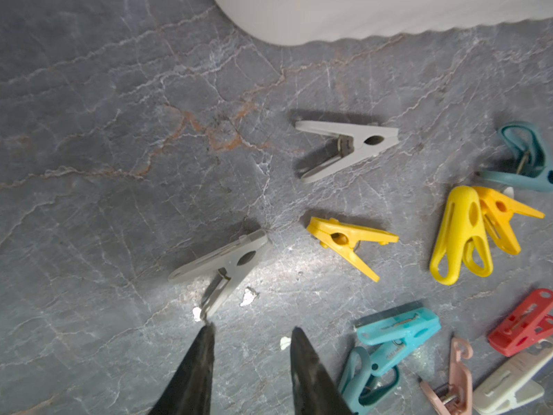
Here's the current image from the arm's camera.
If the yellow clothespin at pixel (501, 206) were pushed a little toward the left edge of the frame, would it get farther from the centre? no
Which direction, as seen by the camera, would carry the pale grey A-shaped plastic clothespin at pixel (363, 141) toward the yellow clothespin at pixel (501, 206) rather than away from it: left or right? right
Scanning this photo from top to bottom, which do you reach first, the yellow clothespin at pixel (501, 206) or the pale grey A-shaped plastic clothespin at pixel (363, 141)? the pale grey A-shaped plastic clothespin
